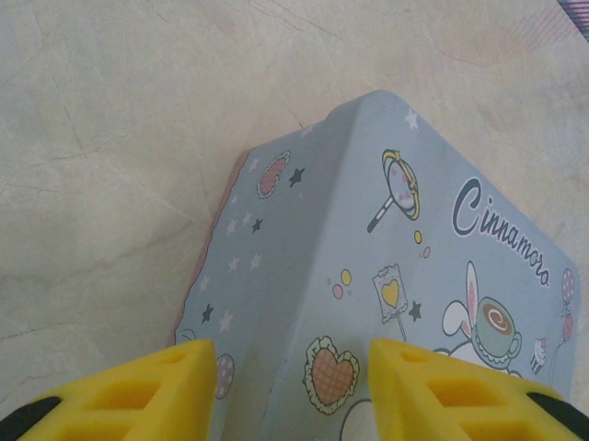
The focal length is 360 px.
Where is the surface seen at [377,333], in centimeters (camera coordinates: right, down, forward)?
(2.4, 3.1, 10.0)

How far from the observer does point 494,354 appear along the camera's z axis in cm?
13.3

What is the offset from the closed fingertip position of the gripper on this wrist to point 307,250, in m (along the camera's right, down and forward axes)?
(0.004, -0.028, 0.000)

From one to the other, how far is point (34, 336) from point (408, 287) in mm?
118

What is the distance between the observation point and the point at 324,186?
3.91 inches

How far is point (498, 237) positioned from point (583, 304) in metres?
0.385

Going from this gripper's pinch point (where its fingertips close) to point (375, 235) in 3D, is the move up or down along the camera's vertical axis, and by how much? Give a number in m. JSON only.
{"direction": "up", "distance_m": 0.031}

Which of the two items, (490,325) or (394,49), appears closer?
(490,325)

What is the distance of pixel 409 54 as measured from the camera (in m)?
0.234

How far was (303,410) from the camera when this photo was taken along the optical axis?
8.5 cm

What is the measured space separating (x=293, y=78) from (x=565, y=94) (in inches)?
15.18

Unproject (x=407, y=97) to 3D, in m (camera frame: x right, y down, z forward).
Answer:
(0.076, -0.080, 0.231)

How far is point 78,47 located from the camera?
0.124 metres

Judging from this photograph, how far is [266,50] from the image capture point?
0.556ft

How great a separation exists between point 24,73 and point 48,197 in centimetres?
4.0

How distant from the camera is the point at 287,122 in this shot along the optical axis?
17.5 cm

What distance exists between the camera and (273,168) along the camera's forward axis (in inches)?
5.14

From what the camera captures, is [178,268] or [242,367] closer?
[242,367]

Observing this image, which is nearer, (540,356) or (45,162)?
(45,162)

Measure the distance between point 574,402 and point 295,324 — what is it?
17.73 inches

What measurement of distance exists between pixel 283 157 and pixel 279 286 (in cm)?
5.0

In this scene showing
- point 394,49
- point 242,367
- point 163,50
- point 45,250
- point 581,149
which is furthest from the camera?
point 581,149

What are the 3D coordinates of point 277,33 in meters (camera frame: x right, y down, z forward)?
(-0.006, -0.091, 0.174)

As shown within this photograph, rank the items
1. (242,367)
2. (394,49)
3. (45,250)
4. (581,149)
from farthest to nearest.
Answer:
(581,149)
(394,49)
(45,250)
(242,367)

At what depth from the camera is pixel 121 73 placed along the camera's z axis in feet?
0.433

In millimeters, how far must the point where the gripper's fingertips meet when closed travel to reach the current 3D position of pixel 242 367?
13

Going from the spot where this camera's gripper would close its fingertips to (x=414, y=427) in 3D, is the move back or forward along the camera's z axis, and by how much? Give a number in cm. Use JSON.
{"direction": "back", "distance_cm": 3.1}
